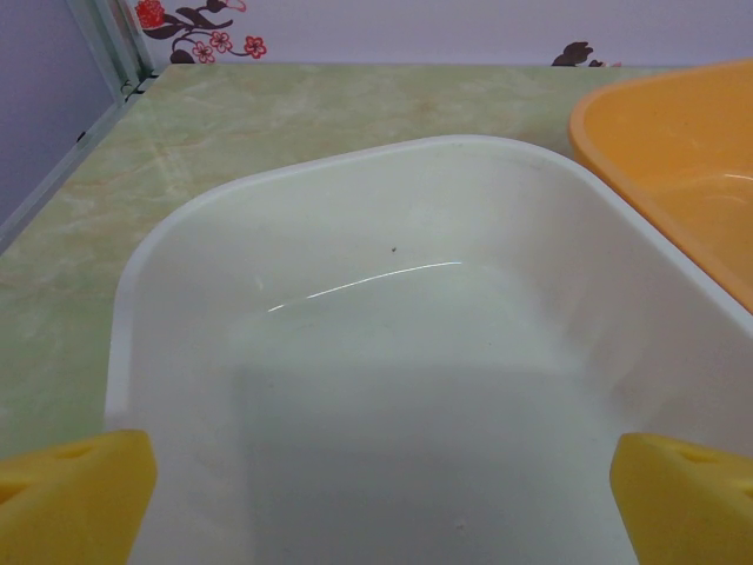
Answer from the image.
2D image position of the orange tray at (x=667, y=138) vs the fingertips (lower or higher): higher
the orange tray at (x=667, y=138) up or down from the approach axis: up
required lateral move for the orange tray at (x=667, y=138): right
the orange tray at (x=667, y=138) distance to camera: 23.3 centimeters
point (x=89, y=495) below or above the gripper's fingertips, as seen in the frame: below
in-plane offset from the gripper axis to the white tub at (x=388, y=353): right by 0.2 centimeters / down by 4.6 centimeters
